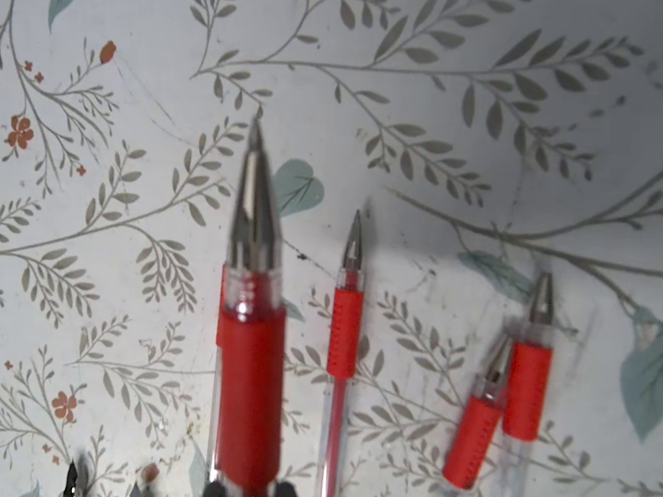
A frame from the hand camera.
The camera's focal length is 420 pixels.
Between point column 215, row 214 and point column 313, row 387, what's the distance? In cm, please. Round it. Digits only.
7
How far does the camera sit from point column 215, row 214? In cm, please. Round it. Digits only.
16
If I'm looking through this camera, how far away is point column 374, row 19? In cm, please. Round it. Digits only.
15
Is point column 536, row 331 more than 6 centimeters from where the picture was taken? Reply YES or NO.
YES.
